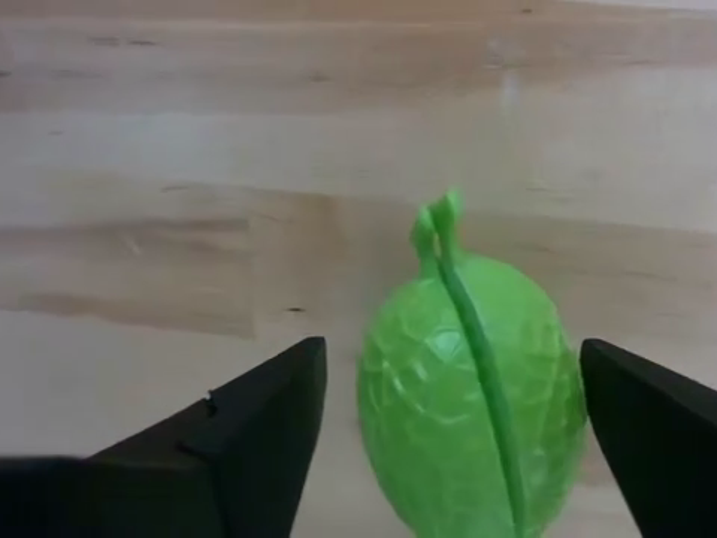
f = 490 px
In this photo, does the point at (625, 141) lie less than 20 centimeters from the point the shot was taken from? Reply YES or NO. YES
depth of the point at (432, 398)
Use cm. 9.2 centimeters
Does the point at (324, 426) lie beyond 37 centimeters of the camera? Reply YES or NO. NO
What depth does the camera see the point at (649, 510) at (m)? 0.076 meters
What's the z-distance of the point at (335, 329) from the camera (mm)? 158 millimeters
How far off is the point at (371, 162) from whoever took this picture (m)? 0.133 meters
